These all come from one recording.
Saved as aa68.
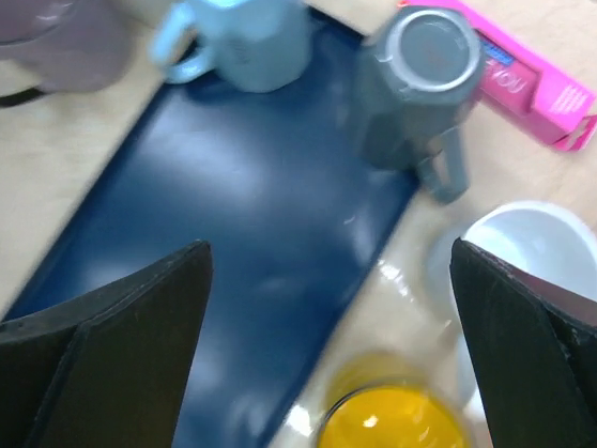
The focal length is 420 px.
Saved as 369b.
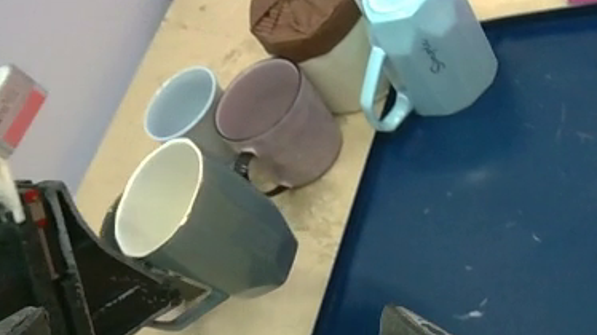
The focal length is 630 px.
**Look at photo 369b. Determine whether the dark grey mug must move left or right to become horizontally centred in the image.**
Right

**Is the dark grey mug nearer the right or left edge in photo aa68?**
Right

